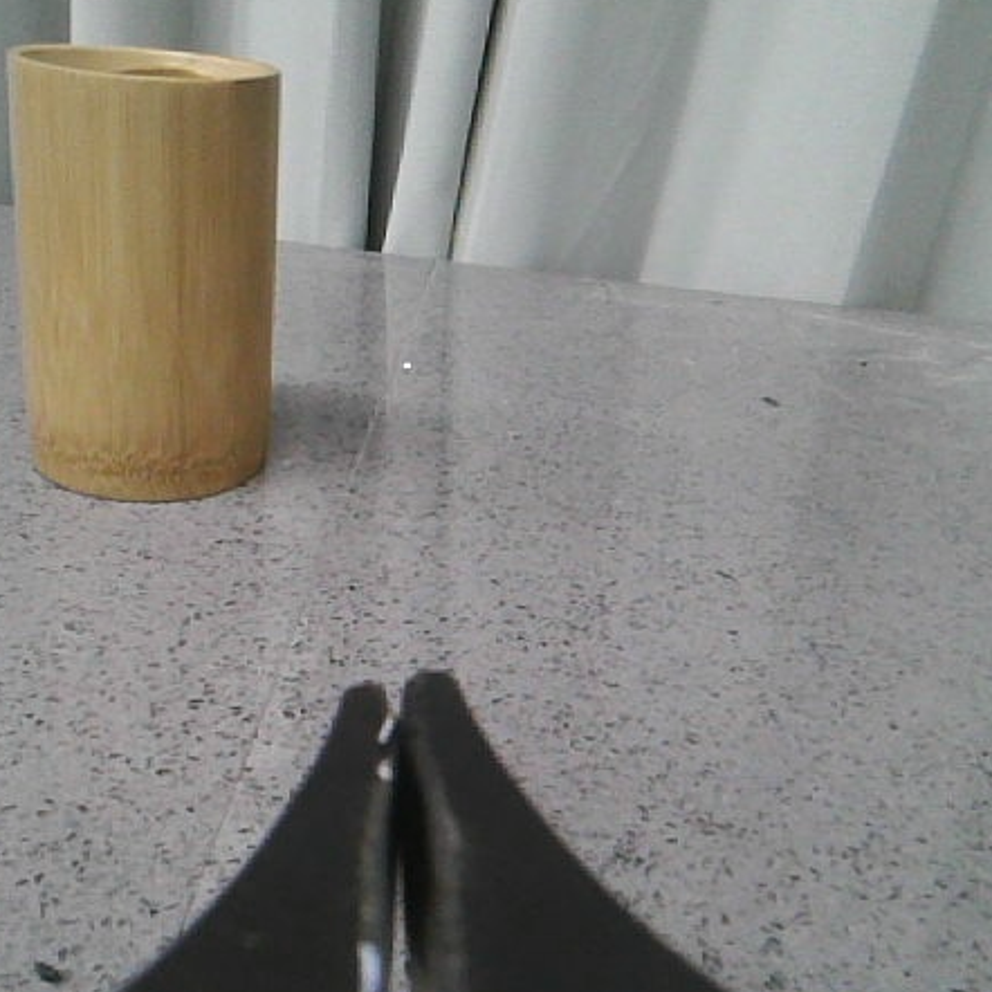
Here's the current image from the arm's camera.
required jaw opening for the tan bamboo cup:
3.0 inches
